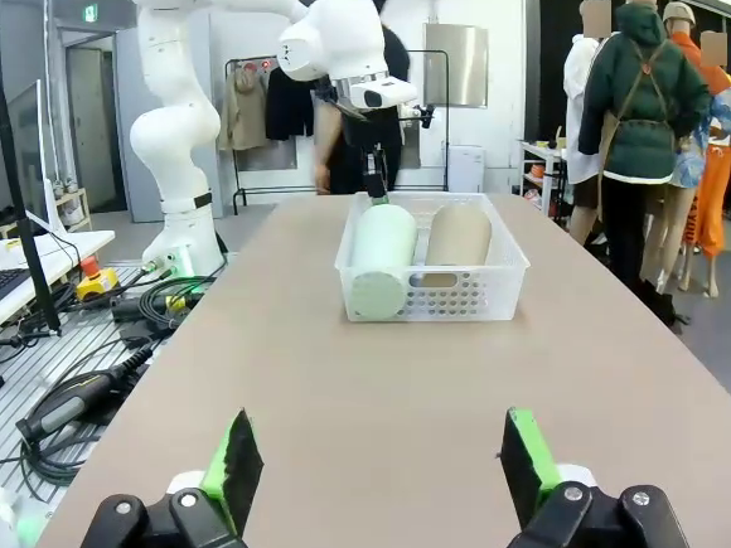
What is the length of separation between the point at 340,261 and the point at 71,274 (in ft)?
2.875

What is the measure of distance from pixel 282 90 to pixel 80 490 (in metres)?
3.975

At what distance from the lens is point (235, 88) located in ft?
12.253

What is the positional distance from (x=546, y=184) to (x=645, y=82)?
1.389 meters

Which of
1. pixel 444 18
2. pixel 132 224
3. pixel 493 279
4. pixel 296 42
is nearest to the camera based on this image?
pixel 493 279

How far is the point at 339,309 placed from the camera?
1.815 feet

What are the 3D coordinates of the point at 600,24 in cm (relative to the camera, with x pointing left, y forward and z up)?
(-120.5, 189.7, 129.5)

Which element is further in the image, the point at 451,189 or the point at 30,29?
the point at 451,189

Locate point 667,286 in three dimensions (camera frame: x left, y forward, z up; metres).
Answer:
(-1.901, 2.451, -0.072)

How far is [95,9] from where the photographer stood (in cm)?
325.4

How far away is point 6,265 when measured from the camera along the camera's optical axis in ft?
3.223

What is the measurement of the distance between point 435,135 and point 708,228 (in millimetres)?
2574

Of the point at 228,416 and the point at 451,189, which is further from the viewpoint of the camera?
the point at 451,189

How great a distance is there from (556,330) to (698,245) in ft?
8.788

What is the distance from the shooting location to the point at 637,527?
7.6 centimetres

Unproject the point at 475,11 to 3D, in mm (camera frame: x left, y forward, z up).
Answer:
(-1001, 3643, 2409)

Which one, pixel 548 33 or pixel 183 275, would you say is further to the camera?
pixel 548 33

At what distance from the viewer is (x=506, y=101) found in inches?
155.66

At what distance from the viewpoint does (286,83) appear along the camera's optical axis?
3.761 metres

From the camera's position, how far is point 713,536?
20.9 cm

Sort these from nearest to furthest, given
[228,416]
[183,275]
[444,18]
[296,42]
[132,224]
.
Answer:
[228,416]
[296,42]
[183,275]
[444,18]
[132,224]

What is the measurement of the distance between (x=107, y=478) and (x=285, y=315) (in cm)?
28.9

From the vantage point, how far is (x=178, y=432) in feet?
1.148
